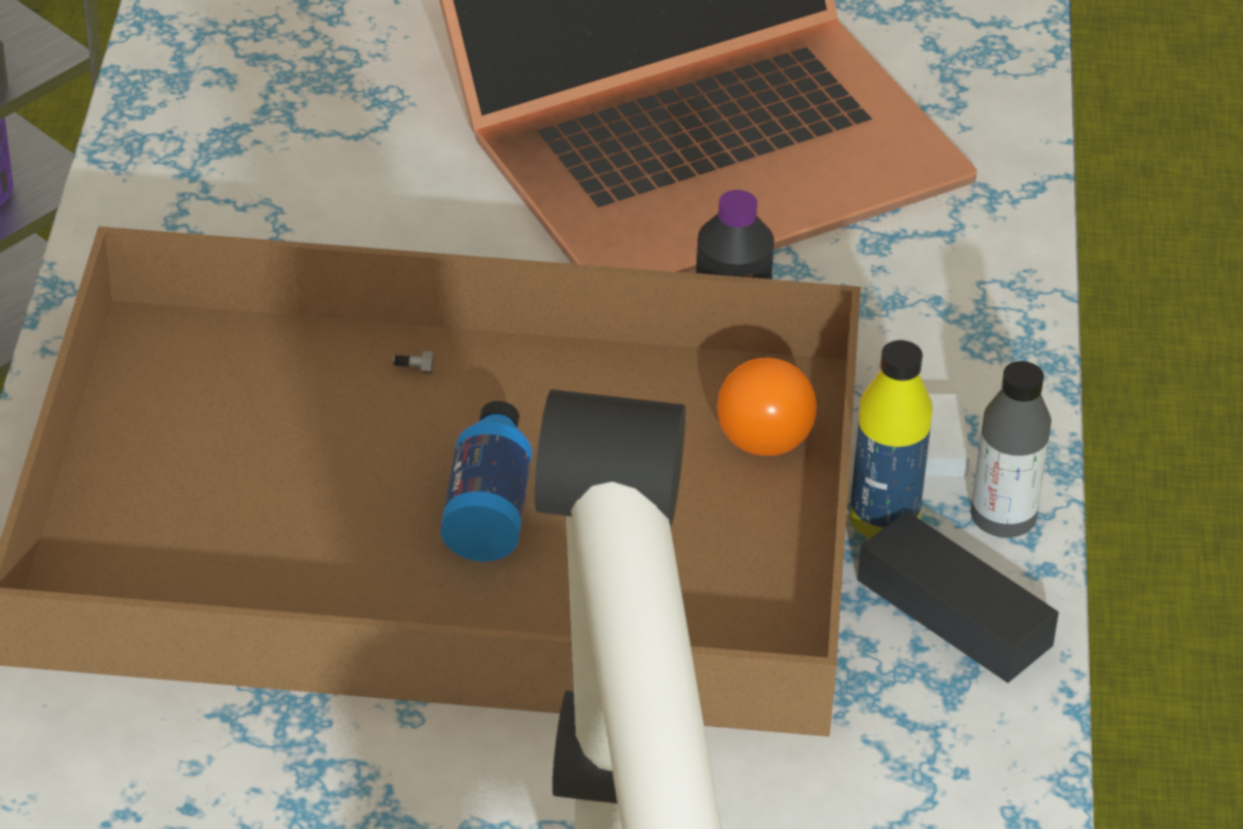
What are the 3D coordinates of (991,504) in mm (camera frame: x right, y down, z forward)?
(276, 67, 2581)

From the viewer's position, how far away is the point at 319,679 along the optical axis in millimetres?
2459

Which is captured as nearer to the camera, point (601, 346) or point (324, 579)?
point (324, 579)

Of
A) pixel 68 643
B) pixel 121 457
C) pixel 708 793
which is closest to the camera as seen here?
pixel 708 793

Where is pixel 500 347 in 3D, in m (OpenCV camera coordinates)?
(-0.096, -0.053, 2.735)

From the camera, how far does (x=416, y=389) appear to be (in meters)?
2.697

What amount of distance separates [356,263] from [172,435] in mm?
201

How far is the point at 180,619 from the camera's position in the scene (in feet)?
7.972

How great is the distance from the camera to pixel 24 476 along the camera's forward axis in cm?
251.5

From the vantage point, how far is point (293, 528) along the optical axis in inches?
101.73

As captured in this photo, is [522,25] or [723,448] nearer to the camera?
[723,448]

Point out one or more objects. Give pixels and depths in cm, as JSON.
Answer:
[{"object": "block", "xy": [948, 438], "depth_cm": 264.8}, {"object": "laptop", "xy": [688, 120], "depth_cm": 293.2}]

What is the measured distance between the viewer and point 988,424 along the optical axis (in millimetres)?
2541

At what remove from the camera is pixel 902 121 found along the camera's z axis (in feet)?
9.645

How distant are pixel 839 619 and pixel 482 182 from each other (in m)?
0.628

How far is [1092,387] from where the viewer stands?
373.0cm

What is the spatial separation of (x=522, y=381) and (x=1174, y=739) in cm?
96.5

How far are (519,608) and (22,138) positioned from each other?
137.8cm
